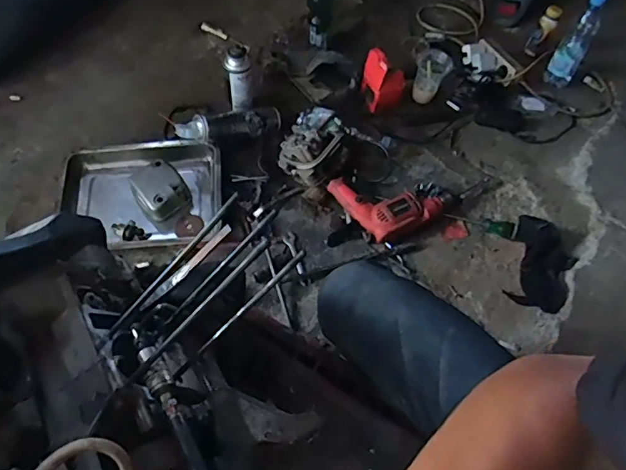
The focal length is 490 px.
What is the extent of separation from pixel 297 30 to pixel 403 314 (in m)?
1.049

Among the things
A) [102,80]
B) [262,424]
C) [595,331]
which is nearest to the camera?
[262,424]

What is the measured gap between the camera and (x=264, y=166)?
3.709 ft

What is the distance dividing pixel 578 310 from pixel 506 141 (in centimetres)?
45.4

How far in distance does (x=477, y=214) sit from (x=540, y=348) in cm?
30.7

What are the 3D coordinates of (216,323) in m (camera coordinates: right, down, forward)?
(-0.105, 0.096, 0.531)

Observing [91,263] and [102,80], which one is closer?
[91,263]

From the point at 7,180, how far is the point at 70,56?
0.458 meters

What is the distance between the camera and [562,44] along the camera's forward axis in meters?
1.249

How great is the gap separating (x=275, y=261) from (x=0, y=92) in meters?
0.889

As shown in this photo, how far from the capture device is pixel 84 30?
4.665 feet

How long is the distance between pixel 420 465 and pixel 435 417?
32.4cm

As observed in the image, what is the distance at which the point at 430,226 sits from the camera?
108.4 centimetres

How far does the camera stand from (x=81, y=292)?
0.448 metres

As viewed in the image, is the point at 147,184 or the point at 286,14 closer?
the point at 147,184

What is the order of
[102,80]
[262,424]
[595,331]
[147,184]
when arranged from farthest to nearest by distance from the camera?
[102,80] → [147,184] → [595,331] → [262,424]

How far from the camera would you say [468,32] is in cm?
145.4

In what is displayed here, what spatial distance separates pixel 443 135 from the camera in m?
1.205

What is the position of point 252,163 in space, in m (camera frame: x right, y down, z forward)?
(-0.145, -0.172, 1.185)

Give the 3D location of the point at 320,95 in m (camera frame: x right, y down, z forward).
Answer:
(0.018, -0.341, 1.204)

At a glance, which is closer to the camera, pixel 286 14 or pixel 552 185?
pixel 552 185

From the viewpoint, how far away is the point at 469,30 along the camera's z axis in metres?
1.457

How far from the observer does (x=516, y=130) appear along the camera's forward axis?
4.018 feet
